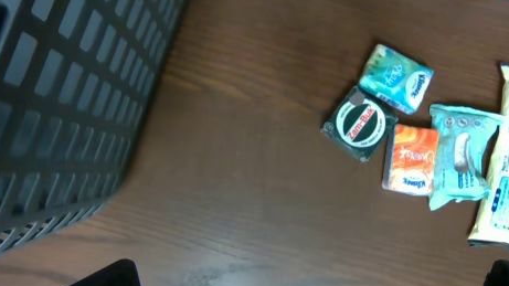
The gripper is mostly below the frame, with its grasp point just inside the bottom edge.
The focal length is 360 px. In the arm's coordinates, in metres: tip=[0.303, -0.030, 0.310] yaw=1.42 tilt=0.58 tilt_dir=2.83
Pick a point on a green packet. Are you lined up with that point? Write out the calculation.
Green packet: at (359, 125)
Where the gripper would land: (279, 215)
Offset right in the image ≈ 0.088 m
Offset up in the image ≈ 0.101 m
Image right, in the arm's axes = (cos(yaw), sin(yaw)) = (cos(1.42), sin(1.42)) = (0.150, 0.989)
Image up, in the arm's axes = (-sin(yaw), cos(yaw)) = (-0.989, 0.150)
Move = offset right × image right + offset up × image up = 0.088 × (0.150, 0.989) + 0.101 × (-0.989, 0.150) = (-0.087, 0.102) m
New position = tip + move = (0.303, -0.030) + (-0.087, 0.102) = (0.216, 0.072) m
Distance to move = √((-0.087)² + 0.102²) = 0.134 m
Lined up (within 0.02 m)? 0.134 ≥ 0.02, so no
